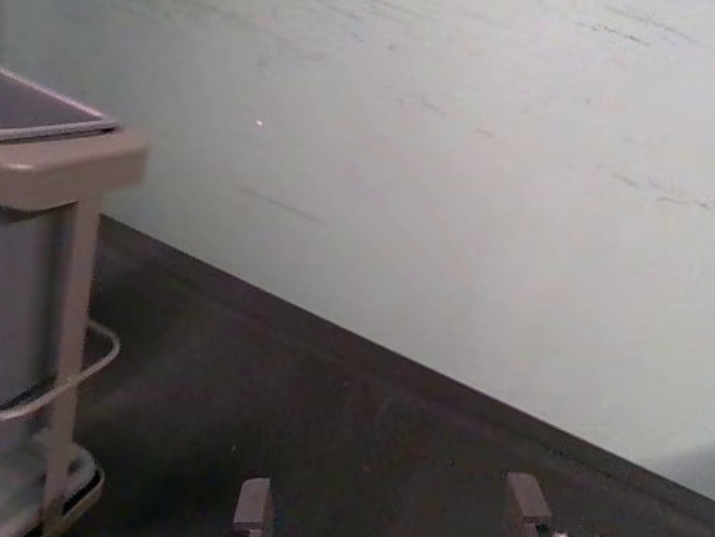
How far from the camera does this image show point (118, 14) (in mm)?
718

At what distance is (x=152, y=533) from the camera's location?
242mm

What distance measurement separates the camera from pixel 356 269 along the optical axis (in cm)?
73.8

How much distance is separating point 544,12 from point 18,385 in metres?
0.58

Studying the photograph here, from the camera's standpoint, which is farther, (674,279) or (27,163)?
(674,279)

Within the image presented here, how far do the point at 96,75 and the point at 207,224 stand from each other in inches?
9.42

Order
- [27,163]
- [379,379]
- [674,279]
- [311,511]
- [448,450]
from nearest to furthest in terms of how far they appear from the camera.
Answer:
1. [27,163]
2. [311,511]
3. [448,450]
4. [379,379]
5. [674,279]

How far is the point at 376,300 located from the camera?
745mm

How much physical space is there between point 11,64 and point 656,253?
2.802 feet

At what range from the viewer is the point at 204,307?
395mm

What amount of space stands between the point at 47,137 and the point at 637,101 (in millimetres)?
582

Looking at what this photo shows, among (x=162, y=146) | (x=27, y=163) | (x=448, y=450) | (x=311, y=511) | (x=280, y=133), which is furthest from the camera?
(x=162, y=146)

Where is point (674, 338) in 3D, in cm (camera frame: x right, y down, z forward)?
(35.5, 7.9, 65.1)

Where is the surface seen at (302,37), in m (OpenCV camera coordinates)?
(-0.062, -0.262, 0.662)

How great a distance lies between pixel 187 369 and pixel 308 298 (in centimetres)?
43.5

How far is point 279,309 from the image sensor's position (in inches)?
16.69

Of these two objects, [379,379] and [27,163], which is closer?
[27,163]

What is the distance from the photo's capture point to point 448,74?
0.63 m

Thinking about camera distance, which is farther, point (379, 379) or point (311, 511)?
point (379, 379)

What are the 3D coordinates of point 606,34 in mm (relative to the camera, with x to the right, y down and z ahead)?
(245, -230, 577)

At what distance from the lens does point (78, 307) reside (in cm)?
18.4

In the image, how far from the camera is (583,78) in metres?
0.59

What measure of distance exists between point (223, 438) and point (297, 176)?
1.527 feet
